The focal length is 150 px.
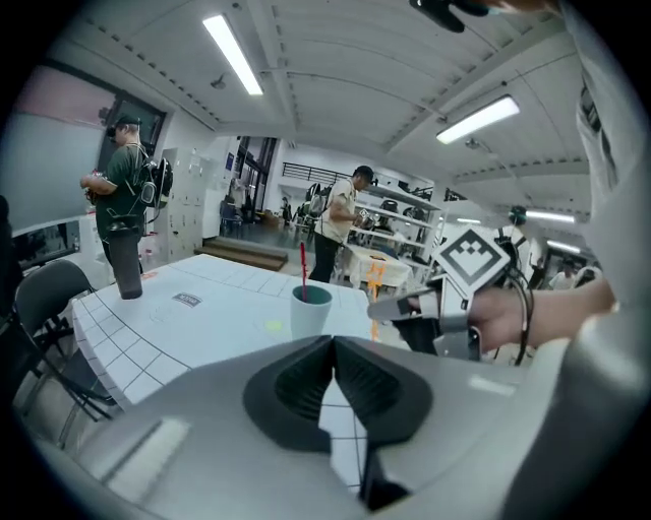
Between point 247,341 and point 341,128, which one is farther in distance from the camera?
point 341,128

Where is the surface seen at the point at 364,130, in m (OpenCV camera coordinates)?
(0.702, -2.460, 2.365)

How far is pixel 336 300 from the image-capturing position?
1.717 ft

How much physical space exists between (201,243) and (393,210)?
12.718 ft

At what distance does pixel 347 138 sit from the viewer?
2666mm

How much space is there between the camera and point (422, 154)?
2.555 metres

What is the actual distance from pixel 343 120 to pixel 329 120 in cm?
27.3

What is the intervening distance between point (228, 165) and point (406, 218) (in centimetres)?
442.8

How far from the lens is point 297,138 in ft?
8.577

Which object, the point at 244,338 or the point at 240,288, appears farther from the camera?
the point at 240,288

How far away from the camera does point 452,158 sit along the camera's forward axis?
2.261 m

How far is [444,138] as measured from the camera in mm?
1435

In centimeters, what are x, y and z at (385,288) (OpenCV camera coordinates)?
(107.3, 55.9, 274.4)

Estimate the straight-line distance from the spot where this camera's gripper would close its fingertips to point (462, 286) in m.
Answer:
0.128

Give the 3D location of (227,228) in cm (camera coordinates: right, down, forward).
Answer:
(-257.6, -80.6, 348.6)

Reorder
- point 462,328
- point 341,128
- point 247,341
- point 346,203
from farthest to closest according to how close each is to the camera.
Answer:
point 341,128 → point 346,203 → point 247,341 → point 462,328

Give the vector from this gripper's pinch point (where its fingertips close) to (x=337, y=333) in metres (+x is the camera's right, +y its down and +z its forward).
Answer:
(0.016, 0.134, 0.252)

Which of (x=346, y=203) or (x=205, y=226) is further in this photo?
(x=205, y=226)

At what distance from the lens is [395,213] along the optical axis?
2.500 m

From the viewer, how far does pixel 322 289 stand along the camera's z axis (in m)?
0.313

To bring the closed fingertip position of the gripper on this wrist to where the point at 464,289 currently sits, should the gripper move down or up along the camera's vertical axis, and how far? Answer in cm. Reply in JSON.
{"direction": "up", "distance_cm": 2.3}

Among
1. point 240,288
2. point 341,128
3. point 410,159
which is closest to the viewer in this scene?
point 240,288

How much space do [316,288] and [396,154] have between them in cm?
376.0

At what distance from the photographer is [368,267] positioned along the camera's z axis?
4.772ft

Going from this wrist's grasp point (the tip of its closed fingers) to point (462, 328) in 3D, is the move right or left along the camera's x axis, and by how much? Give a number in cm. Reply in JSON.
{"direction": "right", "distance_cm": 12.6}

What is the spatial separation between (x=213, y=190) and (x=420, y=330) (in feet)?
12.235

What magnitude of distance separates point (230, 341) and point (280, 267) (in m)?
2.543
